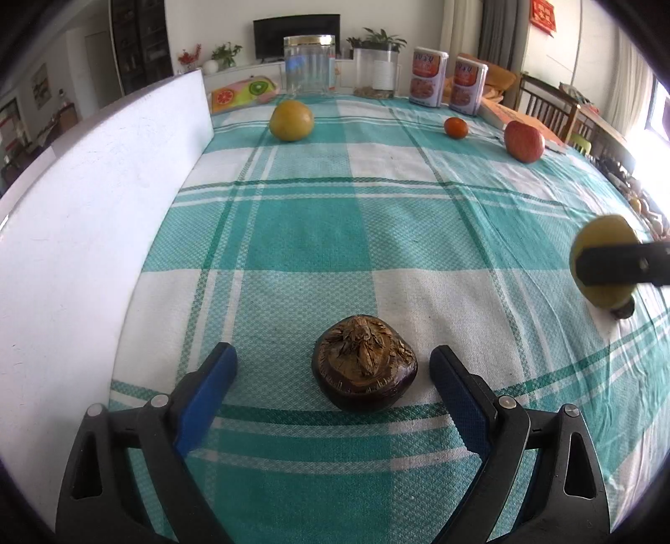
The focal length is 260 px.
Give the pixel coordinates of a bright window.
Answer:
[659, 112]

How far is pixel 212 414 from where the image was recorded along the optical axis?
81 millimetres

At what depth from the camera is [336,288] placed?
13.8 cm

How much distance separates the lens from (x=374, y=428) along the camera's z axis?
9.4cm

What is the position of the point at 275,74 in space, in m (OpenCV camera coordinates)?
(-0.564, -2.033, 1.969)

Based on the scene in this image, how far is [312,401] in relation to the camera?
4.04 inches

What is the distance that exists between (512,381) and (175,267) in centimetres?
20.8

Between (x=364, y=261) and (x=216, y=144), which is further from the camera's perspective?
(x=216, y=144)

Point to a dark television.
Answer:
(272,36)

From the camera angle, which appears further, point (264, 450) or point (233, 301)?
point (233, 301)

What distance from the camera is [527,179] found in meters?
0.233

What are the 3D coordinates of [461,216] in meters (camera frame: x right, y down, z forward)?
(0.100, -0.047, 0.177)

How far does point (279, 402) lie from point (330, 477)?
40 millimetres

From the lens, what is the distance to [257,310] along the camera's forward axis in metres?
0.129

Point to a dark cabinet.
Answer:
(140, 45)

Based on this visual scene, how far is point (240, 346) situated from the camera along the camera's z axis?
0.117m

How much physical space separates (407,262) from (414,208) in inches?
2.22

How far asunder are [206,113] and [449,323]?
0.335m

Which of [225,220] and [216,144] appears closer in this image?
[225,220]

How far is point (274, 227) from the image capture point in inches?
6.58
